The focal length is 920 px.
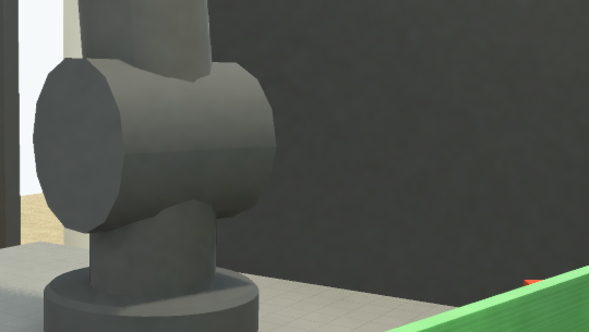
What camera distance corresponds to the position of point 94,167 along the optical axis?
0.55 meters

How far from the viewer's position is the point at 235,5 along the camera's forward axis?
1105 millimetres

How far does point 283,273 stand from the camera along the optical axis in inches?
43.32

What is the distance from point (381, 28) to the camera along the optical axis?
3.334ft

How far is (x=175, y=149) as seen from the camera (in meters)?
0.55

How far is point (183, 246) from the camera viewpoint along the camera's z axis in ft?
1.88

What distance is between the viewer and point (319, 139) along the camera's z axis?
1063 millimetres

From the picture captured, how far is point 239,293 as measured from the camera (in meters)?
0.59

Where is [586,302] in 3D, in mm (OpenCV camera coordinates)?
(154, 72, 493)

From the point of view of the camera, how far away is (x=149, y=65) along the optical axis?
56.0 centimetres
